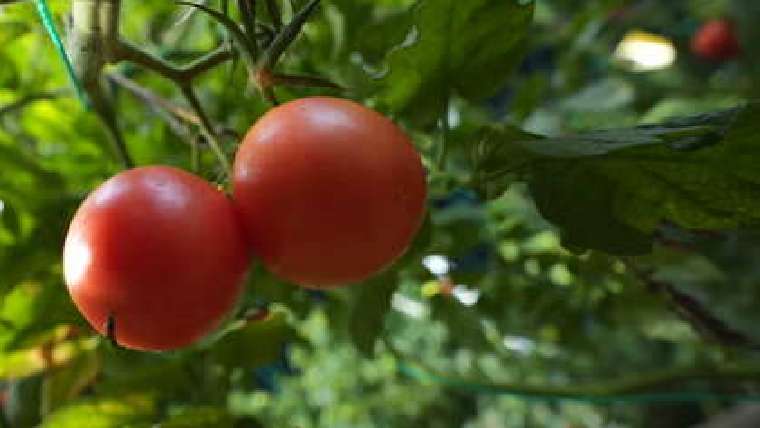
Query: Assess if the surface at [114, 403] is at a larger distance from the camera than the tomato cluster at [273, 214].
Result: Yep.
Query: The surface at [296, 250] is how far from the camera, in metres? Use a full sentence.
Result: The z-distance from the camera to the surface at [296, 250] is 0.338 metres.
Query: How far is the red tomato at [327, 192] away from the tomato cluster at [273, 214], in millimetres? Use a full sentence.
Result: The red tomato at [327, 192] and the tomato cluster at [273, 214] sit about 18 millimetres from each other.
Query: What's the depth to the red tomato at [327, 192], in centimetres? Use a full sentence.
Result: Seen from the camera, the red tomato at [327, 192] lies at a depth of 33.2 centimetres.
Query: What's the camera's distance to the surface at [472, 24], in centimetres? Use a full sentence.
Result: In this image, the depth of the surface at [472, 24] is roughly 38.9 centimetres.
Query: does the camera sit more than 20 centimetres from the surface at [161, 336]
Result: Yep.
